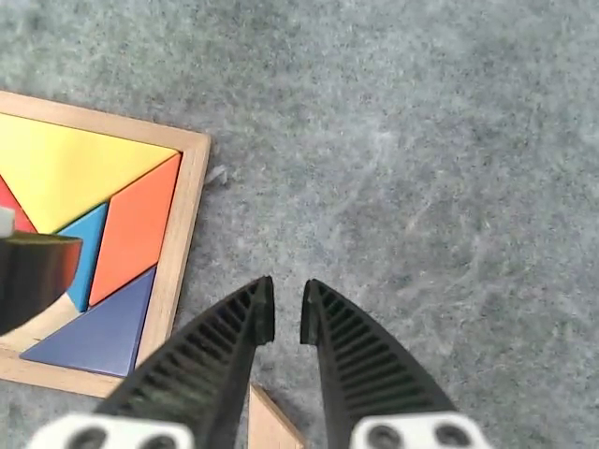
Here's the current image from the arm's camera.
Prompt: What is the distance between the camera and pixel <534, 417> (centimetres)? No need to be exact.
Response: It's roughly 19 centimetres from the lens.

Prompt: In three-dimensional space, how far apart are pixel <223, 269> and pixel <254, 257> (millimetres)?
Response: Around 15 millimetres, point to point.

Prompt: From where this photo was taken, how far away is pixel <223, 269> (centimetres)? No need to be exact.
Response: 20 centimetres, roughly.

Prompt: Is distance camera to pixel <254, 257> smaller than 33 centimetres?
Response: yes

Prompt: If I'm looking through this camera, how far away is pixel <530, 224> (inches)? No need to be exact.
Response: Pixel <530, 224> sits about 8 inches away.

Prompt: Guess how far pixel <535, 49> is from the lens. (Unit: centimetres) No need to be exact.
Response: Roughly 21 centimetres.

